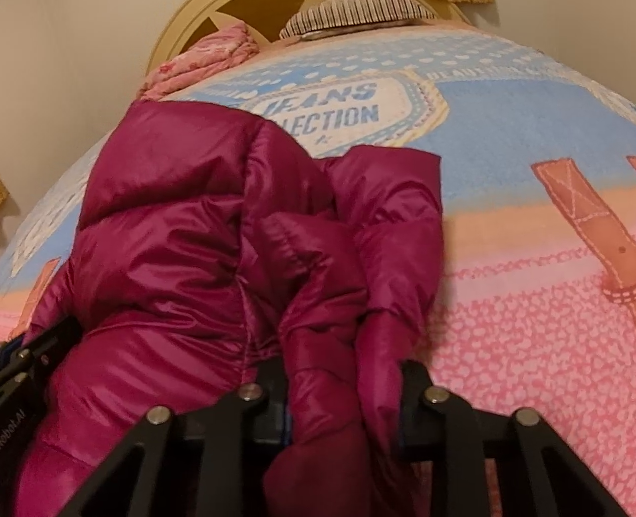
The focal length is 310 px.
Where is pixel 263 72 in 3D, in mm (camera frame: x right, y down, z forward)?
(-148, -475, 674)

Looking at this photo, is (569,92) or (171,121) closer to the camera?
(171,121)

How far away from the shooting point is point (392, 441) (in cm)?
6.7

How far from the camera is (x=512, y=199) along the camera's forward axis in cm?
17.1

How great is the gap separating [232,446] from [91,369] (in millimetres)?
82

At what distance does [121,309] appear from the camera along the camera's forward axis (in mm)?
108

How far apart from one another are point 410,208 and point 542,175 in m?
0.15

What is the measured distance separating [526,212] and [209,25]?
178.6cm

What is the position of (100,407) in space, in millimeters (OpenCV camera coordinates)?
(-82, 55, 82)

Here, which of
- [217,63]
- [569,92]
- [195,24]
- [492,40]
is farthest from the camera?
[195,24]

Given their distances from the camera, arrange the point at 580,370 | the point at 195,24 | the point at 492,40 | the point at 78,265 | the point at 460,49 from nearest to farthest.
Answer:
the point at 580,370 → the point at 78,265 → the point at 460,49 → the point at 492,40 → the point at 195,24

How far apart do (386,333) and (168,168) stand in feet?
0.34

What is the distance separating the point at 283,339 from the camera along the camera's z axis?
0.09m

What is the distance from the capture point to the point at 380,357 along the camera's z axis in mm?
83

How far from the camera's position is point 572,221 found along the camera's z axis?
14.5 cm

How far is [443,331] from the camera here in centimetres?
12.8

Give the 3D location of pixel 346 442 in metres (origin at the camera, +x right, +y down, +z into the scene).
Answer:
(0.006, 0.043, 0.063)

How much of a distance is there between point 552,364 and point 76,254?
0.23 metres

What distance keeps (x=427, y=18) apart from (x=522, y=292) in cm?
129.6

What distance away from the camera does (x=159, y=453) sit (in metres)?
0.05

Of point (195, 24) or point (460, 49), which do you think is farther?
point (195, 24)

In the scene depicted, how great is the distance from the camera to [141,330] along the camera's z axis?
102mm

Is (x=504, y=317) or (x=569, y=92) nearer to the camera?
(x=504, y=317)
